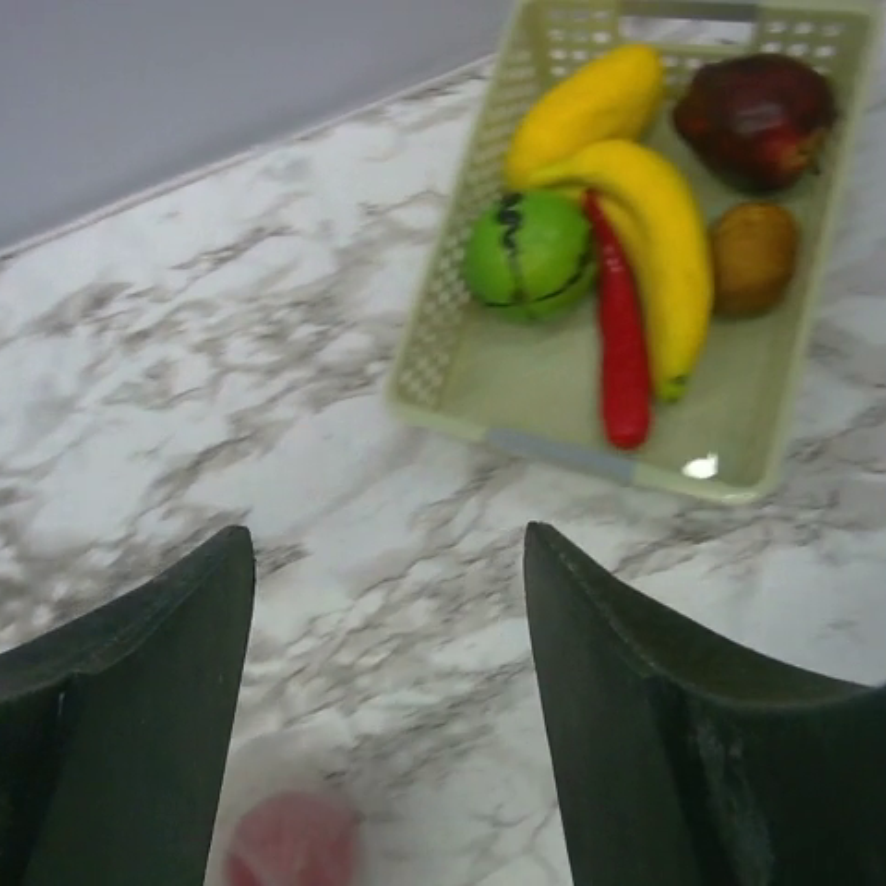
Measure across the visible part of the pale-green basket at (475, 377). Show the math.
Physical span ≈ 20.7 cm
Edge pixels: (458, 175), (824, 258)
Span in the image = √((824 − 458)² + (258 − 175)²) = 375 px
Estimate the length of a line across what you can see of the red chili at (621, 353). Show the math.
Physical span ≈ 14.0 cm
Edge pixels: (611, 227), (630, 448)
Span in the image = √((630 − 611)² + (448 − 227)²) = 222 px
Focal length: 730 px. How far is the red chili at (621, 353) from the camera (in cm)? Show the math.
Distance from the camera = focal length × physical span ÷ span in the image = 730 × 14.0 ÷ 222 = 46.0 cm
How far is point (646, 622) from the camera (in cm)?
9.2
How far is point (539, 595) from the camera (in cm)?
12.6
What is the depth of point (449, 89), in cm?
55.2
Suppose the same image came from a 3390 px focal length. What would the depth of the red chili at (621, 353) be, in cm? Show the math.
Distance from the camera = focal length × physical span ÷ span in the image = 3390 × 14.0 ÷ 222 = 213.8 cm
